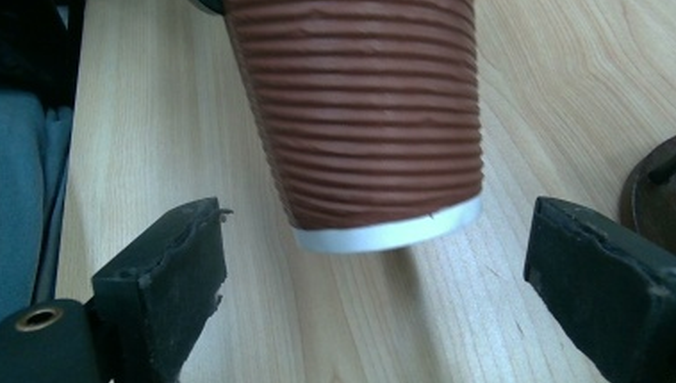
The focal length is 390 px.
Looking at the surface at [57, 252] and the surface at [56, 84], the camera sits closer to the surface at [57, 252].
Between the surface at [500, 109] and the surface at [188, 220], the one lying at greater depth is the surface at [500, 109].
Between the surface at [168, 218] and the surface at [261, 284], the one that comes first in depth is the surface at [168, 218].
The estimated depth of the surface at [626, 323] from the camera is seven centimetres.
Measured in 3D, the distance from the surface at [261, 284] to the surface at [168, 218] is ten centimetres.
